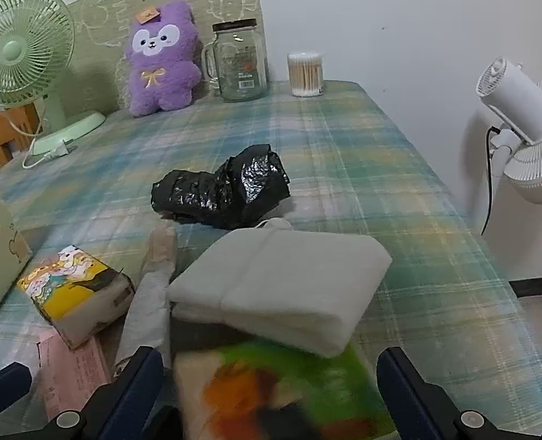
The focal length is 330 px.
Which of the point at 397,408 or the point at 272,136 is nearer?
the point at 397,408

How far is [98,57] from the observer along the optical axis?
57.7 cm

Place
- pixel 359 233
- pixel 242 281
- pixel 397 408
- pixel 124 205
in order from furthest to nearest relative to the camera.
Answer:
pixel 124 205
pixel 359 233
pixel 242 281
pixel 397 408

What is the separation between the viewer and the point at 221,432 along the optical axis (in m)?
0.094

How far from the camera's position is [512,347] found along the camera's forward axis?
12.6 cm

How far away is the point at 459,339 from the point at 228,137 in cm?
32.4

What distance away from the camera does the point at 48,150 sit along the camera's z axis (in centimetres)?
51.1

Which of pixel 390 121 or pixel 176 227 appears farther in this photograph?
pixel 390 121

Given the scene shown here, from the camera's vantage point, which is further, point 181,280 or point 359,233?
point 359,233

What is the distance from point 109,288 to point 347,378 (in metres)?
0.125

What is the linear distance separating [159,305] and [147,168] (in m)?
0.232

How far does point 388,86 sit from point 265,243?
58.3cm

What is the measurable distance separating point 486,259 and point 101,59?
73.2 cm

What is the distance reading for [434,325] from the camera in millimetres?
146

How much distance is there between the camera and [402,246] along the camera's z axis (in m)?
0.197

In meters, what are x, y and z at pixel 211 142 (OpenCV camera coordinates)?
(-0.068, -0.091, 0.376)

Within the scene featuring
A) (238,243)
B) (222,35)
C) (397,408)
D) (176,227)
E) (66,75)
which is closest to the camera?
(397,408)

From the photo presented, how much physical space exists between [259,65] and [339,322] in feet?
1.627

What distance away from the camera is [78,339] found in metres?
0.143

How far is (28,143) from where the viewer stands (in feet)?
2.082

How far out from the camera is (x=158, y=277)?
16.2 cm

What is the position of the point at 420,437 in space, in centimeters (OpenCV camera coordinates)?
(3.9, 5.5, 6.6)

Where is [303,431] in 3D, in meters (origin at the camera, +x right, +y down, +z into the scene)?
(0.011, 0.069, 0.093)
